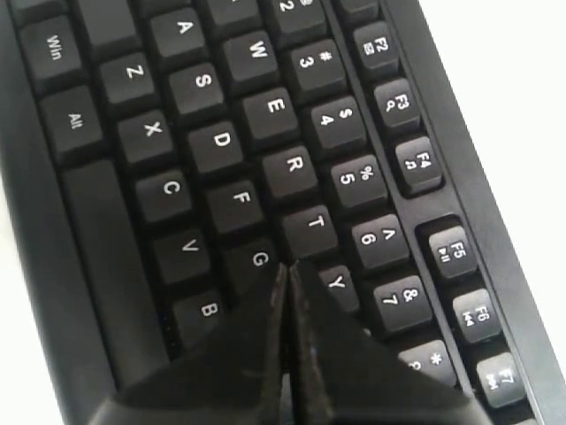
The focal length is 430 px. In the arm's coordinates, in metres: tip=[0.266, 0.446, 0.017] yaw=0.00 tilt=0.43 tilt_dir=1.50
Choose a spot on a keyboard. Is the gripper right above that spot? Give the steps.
Keyboard: at (220, 141)
Where the gripper would land: (286, 311)
Gap right in the picture ~ -0.020 m
Gap up in the picture ~ 0.050 m
Picture right, in the arm's axes = (cos(yaw), sin(yaw)) = (cos(0.00), sin(0.00)) = (1.000, 0.000)
Picture up, in the arm's axes = (-sin(yaw), cos(yaw)) = (0.000, 1.000)
Move = gap right * picture right + gap up * picture up = -0.020 * (1.000, 0.000) + 0.050 * (0.000, 1.000) = (-0.020, 0.050) m
New position = tip + move = (0.266, 0.446) + (-0.020, 0.050) = (0.246, 0.496) m
Length of the move = sqrt((-0.020)**2 + 0.050**2) = 0.054 m
Lined up (within 0.02 m)? 0.054 >= 0.02, so no
